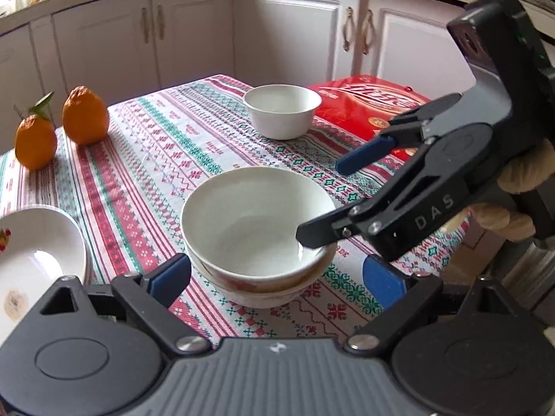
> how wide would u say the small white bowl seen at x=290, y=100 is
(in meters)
0.086 meters
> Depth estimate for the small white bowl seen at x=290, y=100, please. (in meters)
0.446 meters
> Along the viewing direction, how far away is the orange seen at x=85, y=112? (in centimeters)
36.2 centimeters
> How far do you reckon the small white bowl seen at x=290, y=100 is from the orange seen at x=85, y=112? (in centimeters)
32.2 centimeters
